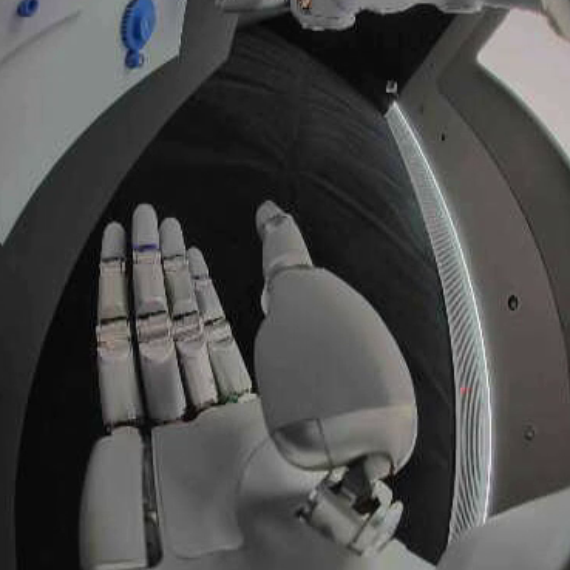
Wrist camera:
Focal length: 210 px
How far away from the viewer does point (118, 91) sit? 15.9 cm
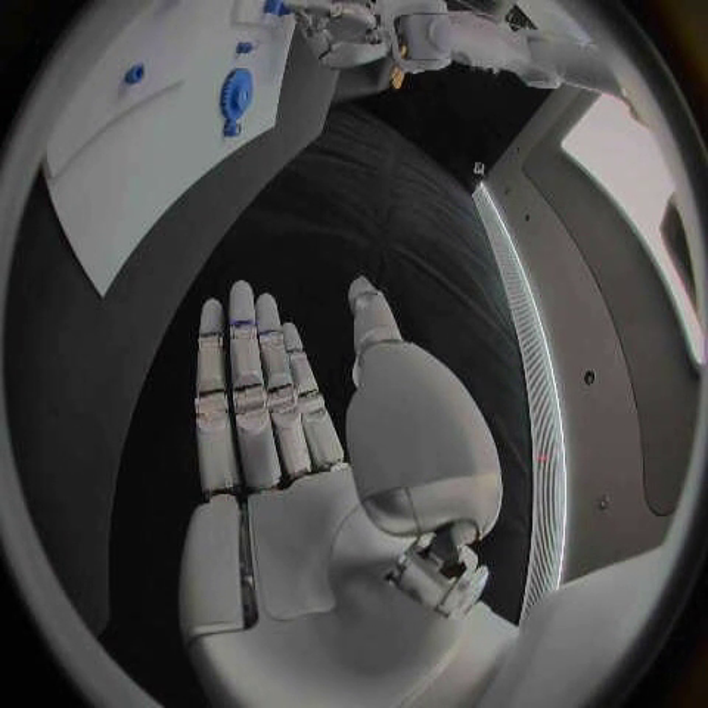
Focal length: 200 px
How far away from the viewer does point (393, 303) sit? 39.0 cm
